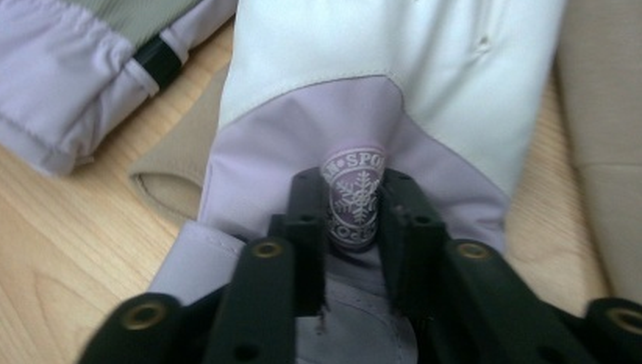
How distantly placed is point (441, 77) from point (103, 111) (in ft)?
0.423

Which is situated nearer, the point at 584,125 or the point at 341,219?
the point at 341,219

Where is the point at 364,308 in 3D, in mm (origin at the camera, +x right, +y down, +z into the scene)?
(11, 33, 89)

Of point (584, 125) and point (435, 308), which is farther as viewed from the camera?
point (584, 125)

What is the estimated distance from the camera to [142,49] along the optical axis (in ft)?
0.463

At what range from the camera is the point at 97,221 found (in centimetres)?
14.0

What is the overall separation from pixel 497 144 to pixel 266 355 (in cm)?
8.6

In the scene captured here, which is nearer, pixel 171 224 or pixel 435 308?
pixel 435 308

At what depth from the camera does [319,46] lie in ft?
0.282

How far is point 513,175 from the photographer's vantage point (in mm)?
102

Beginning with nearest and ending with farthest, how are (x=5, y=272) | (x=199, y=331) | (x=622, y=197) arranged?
(x=199, y=331) < (x=622, y=197) < (x=5, y=272)

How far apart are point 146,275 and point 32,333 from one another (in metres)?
0.046

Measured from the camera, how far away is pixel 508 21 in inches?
3.61

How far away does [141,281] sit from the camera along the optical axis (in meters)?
0.128

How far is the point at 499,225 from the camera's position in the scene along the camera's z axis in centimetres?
10.5

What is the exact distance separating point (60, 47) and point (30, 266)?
8.9cm

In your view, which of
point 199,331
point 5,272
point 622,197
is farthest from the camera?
point 5,272

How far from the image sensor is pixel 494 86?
0.096 metres

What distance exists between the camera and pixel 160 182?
0.144 meters

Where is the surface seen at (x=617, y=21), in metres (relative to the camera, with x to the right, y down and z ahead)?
(0.116, -0.063, 0.134)

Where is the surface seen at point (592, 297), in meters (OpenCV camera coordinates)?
(0.089, 0.038, 0.111)

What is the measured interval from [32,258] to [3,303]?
0.060ft
